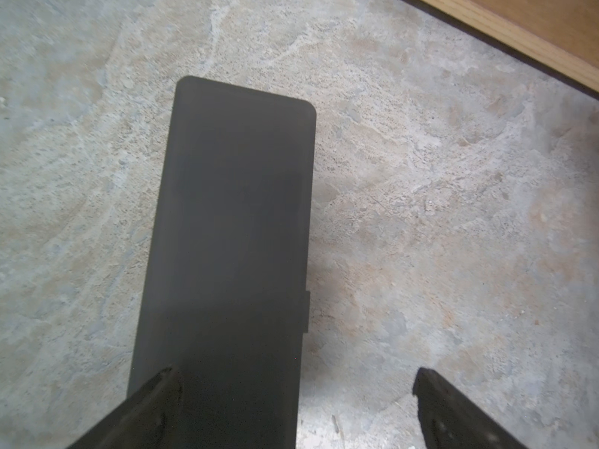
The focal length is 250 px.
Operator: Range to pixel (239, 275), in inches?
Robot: ~4.3in.
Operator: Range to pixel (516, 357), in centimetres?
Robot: ~15.2cm.
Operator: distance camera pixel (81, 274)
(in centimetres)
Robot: ~11.8cm.
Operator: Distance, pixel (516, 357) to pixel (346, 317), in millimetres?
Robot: ~114mm.
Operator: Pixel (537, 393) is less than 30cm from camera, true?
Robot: Yes.
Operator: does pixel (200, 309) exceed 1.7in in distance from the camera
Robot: Yes.
